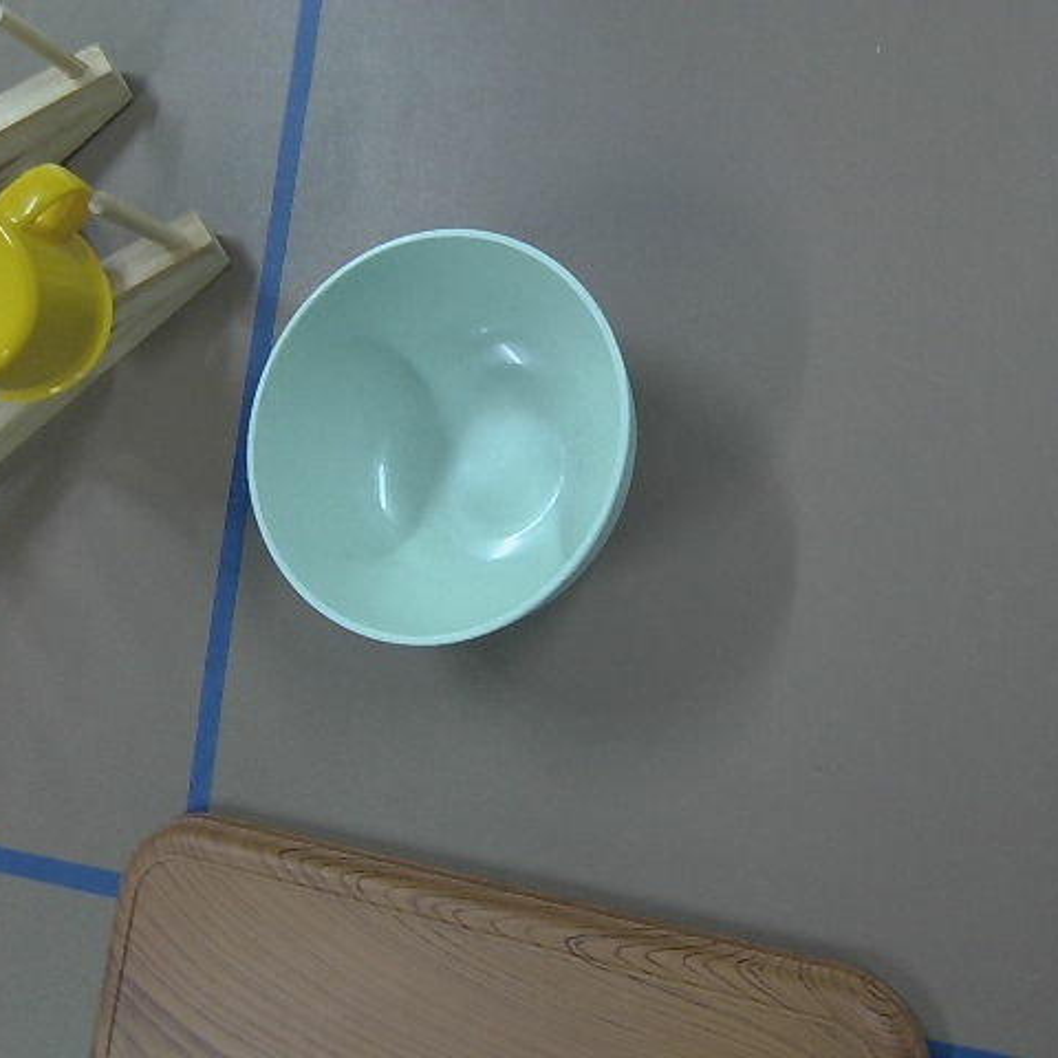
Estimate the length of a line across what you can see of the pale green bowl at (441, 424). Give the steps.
True span ≈ 13.3 cm
Edge pixels: (260, 526), (617, 348)
Span in pixels = √((617 − 260)² + (526 − 348)²) = 399 px
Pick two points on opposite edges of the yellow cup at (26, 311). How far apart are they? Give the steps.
True span ≈ 8.2 cm
Edge pixels: (26, 173), (26, 400)
Span in pixels = 400 − 173 = 227 px
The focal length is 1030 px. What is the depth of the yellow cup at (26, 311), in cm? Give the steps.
Distance = focal length × true span / span in pixels = 1030 × 8.2 / 227 = 37.2 cm
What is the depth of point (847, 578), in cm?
33.8
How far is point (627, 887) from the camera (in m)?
0.344
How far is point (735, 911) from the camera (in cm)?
33.3
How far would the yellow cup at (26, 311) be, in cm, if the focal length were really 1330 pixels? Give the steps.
Distance = focal length × true span / span in pixels = 1330 × 8.2 / 227 = 48.0 cm
